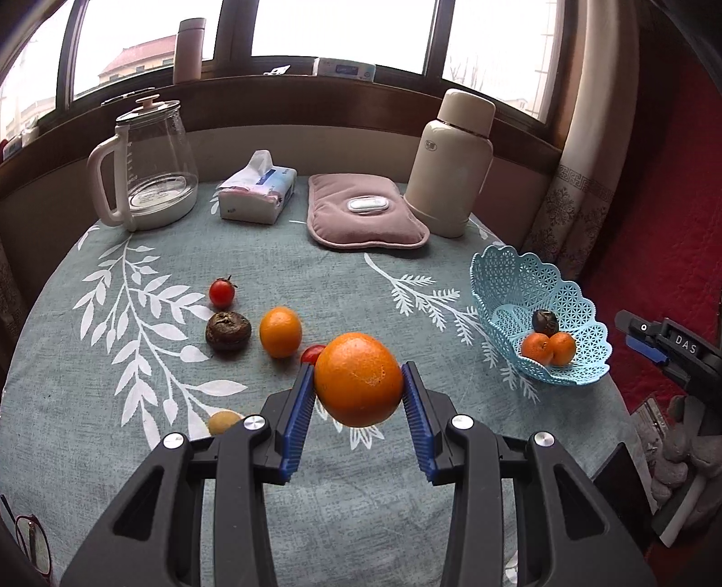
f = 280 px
**Question:** which is deeper pixel column 459, row 371 or pixel column 210, row 444
**Answer:** Pixel column 459, row 371.

**Question:** At what distance from the camera does pixel column 300, row 213 appear? Measure in inches.
**Answer:** About 16.8 inches.

**Question:** Which is further into the scene, pixel column 458, row 326 or pixel column 421, row 445?
**Answer:** Pixel column 458, row 326.

**Question:** Pick the nearer of pixel column 401, row 183 and pixel column 303, row 385.
**Answer:** Pixel column 303, row 385.

**Question:** If you measured straight from pixel column 401, row 183 to pixel column 300, row 213 with a ruler, what would you get? Measure in inches.
**Answer:** About 12.6 inches.

**Question:** Pixel column 458, row 326 is how far from pixel column 459, row 371? Measure in inches.
**Answer:** About 2.5 inches.

**Question:** I'd like to know the distance between pixel column 303, row 385 and pixel column 421, row 445. Measure in inches.
**Answer:** About 1.9 inches.

